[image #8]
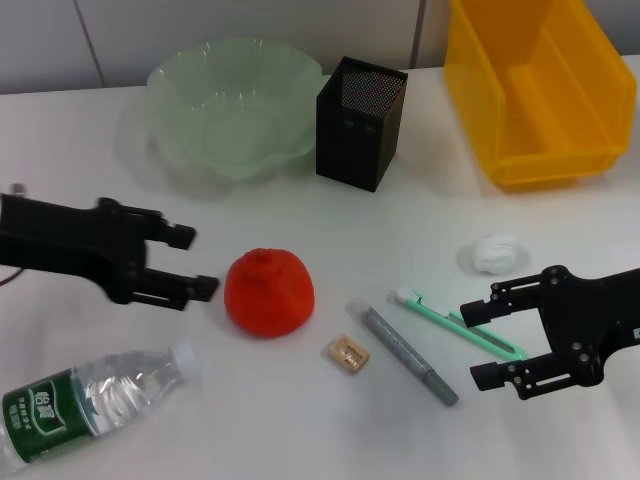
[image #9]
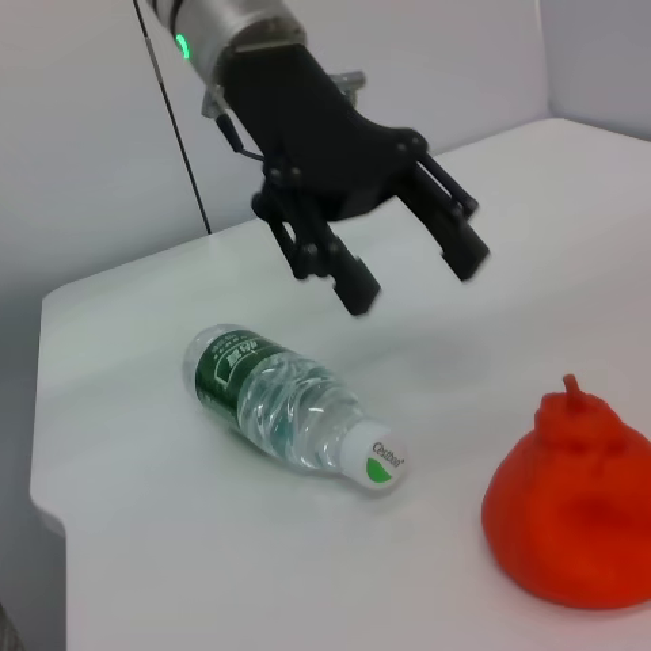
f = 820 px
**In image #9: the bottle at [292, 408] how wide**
0.061 meters

